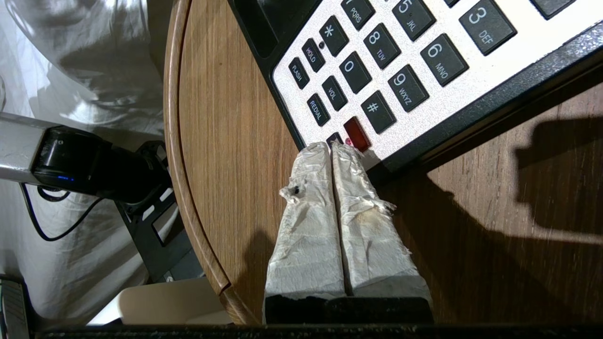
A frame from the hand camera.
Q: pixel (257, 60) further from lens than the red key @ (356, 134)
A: Yep.
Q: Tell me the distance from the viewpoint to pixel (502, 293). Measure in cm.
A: It's roughly 13.4 cm from the lens.
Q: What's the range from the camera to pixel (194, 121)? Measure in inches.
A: 10.9 in, roughly.
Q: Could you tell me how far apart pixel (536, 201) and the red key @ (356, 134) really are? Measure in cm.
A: It's about 7.8 cm.
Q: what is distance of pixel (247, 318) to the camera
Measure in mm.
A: 240 mm from the camera.
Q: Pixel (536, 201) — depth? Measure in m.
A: I'd say 0.123 m.
